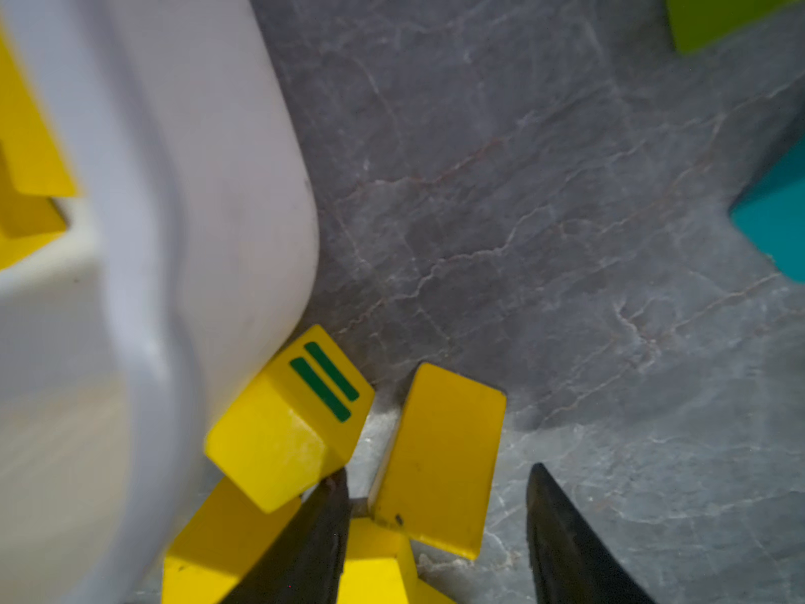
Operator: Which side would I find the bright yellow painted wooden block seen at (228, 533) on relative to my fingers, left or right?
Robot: left
